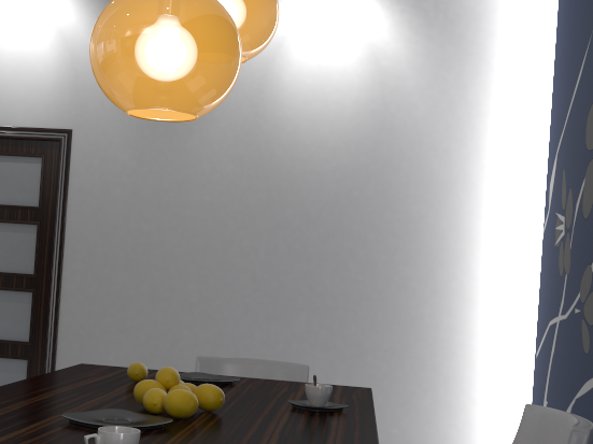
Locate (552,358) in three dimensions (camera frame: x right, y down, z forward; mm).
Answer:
(1344, 723, 5137)

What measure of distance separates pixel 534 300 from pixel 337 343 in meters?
1.22

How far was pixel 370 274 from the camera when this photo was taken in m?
6.03

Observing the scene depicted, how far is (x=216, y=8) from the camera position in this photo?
85.1 inches

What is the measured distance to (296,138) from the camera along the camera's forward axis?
611 cm

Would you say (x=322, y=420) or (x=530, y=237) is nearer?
(x=322, y=420)

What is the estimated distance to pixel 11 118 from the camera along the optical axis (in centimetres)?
625

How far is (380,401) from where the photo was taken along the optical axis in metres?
5.97

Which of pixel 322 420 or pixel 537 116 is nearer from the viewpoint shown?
pixel 322 420

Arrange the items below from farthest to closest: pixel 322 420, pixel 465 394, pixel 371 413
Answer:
pixel 465 394
pixel 371 413
pixel 322 420

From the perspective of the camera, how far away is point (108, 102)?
6.21 m

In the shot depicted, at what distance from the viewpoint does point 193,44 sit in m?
2.09

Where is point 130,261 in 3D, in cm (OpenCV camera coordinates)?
(-108, 26, 613)

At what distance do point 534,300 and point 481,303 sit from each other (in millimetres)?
313

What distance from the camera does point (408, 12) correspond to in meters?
6.12

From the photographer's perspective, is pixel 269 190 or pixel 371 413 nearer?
pixel 371 413

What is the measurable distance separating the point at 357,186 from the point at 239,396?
10.5 feet

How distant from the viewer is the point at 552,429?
10.2ft

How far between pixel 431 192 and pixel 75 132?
2.32 meters

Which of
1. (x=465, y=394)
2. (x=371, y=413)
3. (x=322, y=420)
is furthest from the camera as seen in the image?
(x=465, y=394)

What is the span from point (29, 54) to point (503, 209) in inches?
127

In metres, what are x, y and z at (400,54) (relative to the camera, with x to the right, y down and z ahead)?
(0.65, -1.05, 6.11)

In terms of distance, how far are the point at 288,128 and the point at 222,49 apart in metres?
3.99
